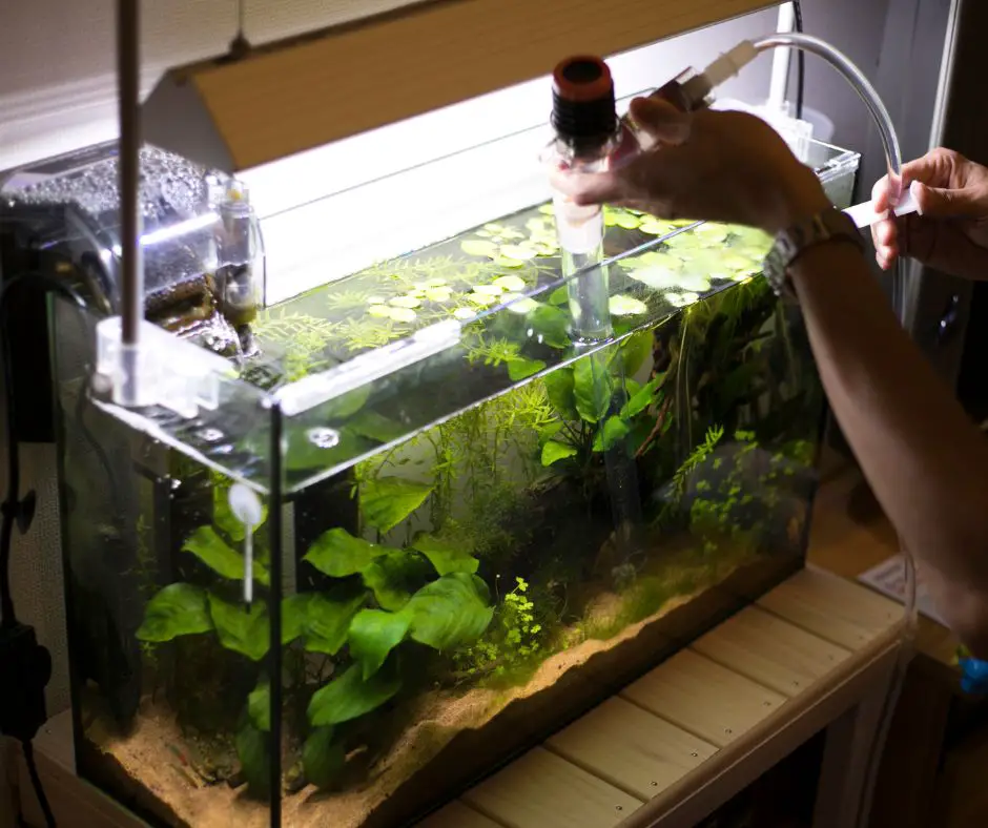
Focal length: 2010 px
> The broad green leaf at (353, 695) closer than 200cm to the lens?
yes
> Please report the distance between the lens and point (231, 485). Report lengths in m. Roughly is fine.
1.02m
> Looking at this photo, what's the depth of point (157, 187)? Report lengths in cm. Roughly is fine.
106cm
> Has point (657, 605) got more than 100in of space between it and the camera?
no
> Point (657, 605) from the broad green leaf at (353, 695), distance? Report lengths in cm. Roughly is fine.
29cm
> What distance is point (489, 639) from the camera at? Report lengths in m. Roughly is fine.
1.19m
